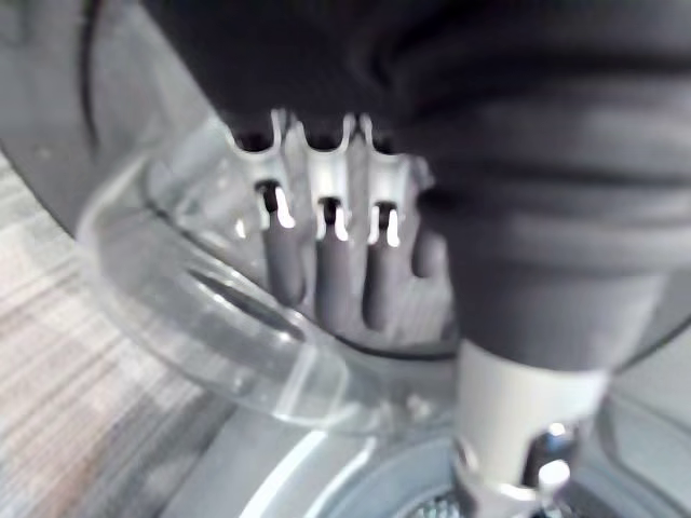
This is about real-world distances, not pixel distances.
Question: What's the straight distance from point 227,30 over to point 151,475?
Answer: About 565 millimeters.

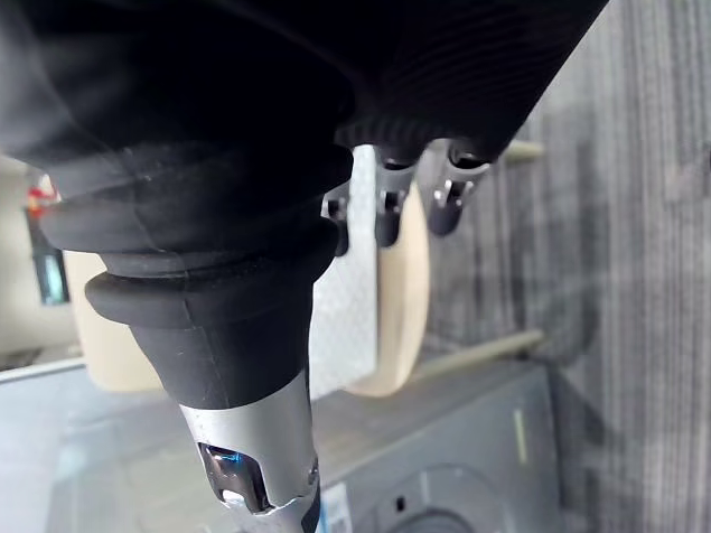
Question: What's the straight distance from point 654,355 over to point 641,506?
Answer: About 275 millimeters.

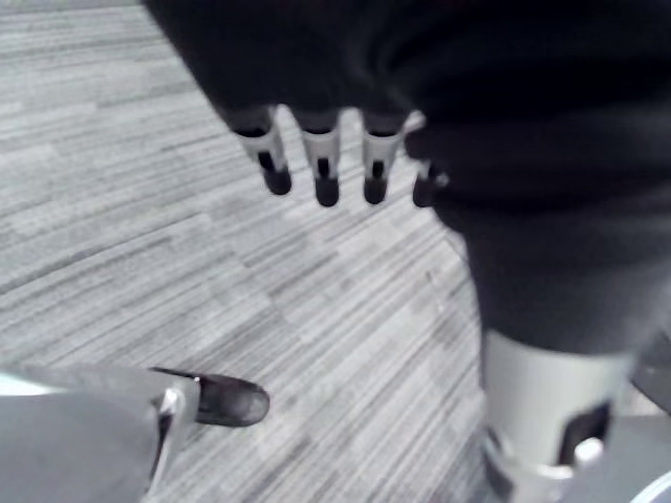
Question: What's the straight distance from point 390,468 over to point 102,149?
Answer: About 733 millimeters.

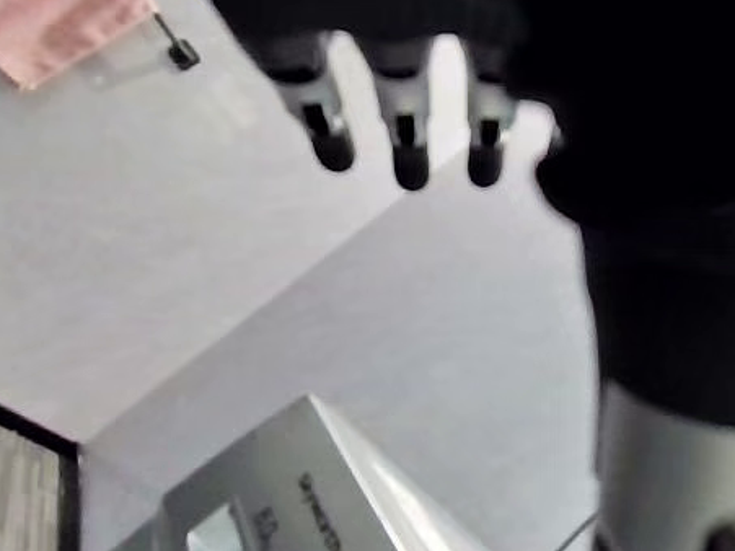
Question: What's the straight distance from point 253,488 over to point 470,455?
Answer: About 638 millimeters.

